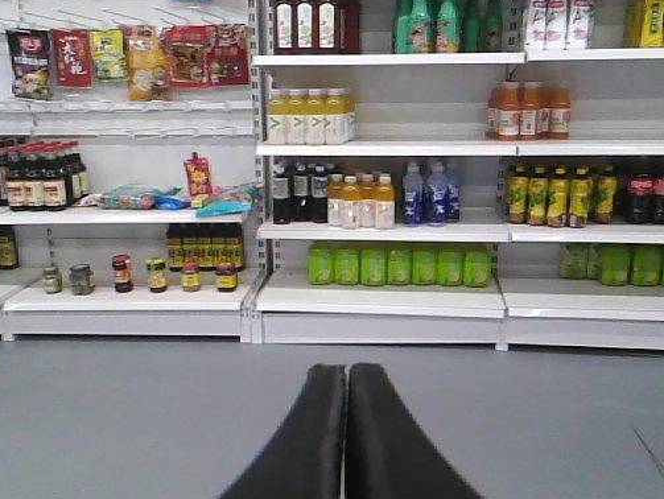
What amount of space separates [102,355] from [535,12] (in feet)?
5.923

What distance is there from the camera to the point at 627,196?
227.5 cm

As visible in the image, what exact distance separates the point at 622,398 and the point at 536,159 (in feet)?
2.591

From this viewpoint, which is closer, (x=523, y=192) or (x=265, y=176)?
(x=523, y=192)

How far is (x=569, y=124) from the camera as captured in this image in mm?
2168

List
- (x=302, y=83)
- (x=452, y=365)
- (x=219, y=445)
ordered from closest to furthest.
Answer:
1. (x=219, y=445)
2. (x=452, y=365)
3. (x=302, y=83)

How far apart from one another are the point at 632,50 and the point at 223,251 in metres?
1.466

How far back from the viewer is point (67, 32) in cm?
248.4

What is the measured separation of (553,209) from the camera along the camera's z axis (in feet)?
6.662

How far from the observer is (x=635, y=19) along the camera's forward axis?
2141 mm

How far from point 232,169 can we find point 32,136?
0.880 metres

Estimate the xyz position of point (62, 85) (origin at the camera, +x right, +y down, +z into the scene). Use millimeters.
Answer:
(-1034, -632, 2547)

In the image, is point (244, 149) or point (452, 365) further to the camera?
point (244, 149)

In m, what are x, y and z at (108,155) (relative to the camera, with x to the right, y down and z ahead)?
(-0.895, -0.379, 2.652)

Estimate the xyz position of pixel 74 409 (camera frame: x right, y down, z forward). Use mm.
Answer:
(-766, 479, 1972)

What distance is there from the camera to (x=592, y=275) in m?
2.243

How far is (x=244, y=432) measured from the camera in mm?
1742

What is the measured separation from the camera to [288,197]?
216.8cm

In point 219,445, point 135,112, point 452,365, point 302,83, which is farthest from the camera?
point 135,112

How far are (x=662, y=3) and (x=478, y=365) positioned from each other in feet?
4.188

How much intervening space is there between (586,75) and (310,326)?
123.9 centimetres

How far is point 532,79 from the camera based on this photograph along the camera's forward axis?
2.141 metres
